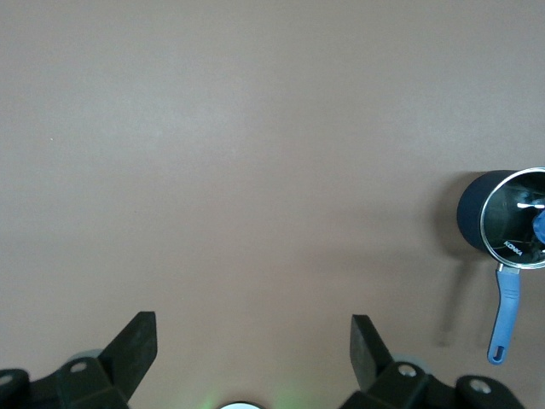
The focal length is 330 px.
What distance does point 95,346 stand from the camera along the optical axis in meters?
0.675

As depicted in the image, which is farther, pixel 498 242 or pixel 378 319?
pixel 378 319

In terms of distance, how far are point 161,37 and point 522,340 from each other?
91.2 centimetres

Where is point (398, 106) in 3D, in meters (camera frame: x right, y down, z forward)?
(0.232, -0.180, 0.604)

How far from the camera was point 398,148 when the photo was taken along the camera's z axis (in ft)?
2.015

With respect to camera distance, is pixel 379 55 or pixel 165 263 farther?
pixel 165 263

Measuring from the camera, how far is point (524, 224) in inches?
23.00

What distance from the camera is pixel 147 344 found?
0.143 meters

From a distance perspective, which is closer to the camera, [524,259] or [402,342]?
[524,259]

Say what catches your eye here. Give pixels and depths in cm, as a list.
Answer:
- pot (470, 218): 57.7 cm

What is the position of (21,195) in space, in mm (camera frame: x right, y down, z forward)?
(-485, -18, 637)

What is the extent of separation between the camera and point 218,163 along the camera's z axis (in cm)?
62.3

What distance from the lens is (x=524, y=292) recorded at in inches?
25.35

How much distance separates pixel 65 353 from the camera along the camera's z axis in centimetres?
67.8

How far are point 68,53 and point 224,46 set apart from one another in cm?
28.6

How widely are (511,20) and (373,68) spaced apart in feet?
0.828

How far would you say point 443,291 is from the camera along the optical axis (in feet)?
2.123

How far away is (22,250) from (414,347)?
2.659 feet
